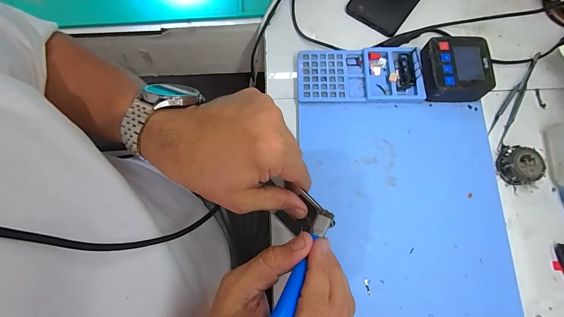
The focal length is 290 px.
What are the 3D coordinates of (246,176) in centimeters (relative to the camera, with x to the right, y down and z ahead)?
(-2.5, 1.3, 21.0)

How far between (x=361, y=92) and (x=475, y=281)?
23.7 cm

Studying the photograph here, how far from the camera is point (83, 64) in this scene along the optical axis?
284 millimetres

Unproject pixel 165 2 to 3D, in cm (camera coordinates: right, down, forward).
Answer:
(-15.8, -21.2, 40.0)

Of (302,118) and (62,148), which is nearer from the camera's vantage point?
(62,148)

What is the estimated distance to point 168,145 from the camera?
0.705ft

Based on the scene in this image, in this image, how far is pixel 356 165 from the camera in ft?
1.11

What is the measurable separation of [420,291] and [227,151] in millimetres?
247

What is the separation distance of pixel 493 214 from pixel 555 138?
0.12 metres

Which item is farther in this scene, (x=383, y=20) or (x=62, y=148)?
(x=383, y=20)

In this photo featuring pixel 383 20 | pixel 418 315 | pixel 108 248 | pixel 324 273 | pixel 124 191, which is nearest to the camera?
pixel 324 273

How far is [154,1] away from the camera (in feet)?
1.32

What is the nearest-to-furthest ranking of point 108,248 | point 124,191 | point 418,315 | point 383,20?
point 108,248 → point 124,191 → point 418,315 → point 383,20

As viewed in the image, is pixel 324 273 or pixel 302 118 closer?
pixel 324 273

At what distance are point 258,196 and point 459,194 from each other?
237mm

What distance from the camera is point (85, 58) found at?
289 millimetres

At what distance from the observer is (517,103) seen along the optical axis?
0.36 meters

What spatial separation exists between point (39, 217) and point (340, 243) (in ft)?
0.84

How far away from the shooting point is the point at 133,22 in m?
0.39

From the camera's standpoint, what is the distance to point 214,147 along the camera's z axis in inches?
8.12

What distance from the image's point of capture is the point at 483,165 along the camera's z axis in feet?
1.12

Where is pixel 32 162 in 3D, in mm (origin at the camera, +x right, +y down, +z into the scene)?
(-164, 2, 194)
